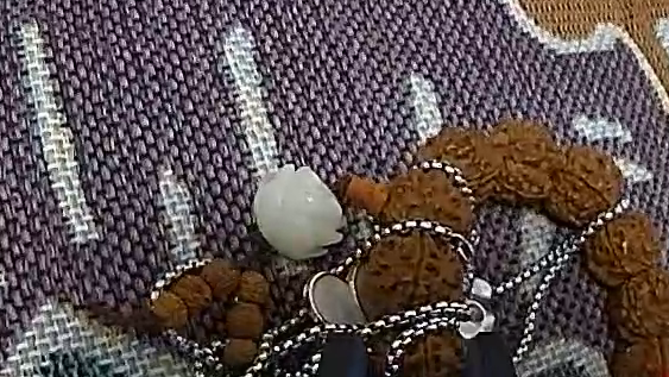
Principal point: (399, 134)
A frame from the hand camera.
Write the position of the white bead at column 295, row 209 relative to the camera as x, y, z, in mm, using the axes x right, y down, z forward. (-22, 9, 139)
